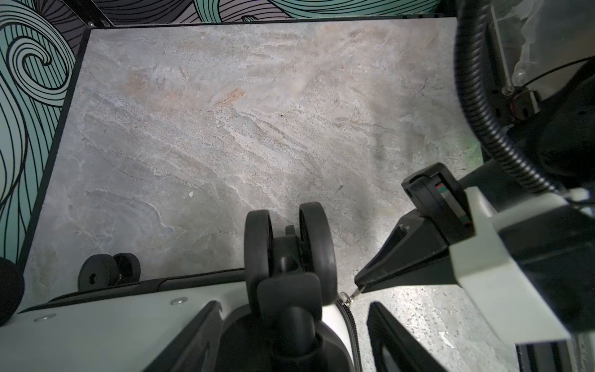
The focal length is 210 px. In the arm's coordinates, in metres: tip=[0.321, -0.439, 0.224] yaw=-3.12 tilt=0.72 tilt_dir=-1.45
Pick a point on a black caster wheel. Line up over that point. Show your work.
Black caster wheel: at (257, 262)
Spot straight below the gripper: (296, 300)
Offset right in the image: about -0.022 m
Offset up in the image: about 0.016 m
Image right, in the arm's axes = (cos(yaw), sin(yaw)) = (cos(-3.12), sin(-3.12)) = (-1.000, -0.022)
Image up, in the arm's axes = (-sin(yaw), cos(yaw)) = (0.022, -1.000)
Move = offset right * image right + offset up * image up = -0.022 * (-1.000, -0.022) + 0.016 * (0.022, -1.000) = (0.022, -0.016) m
Target = tip + move = (0.321, -0.439) + (0.022, -0.016) = (0.343, -0.455) m
Length of the move = sqrt(0.022^2 + (-0.016)^2) = 0.027 m
Lined up before moving (within 0.02 m)? 0.027 >= 0.02, so no
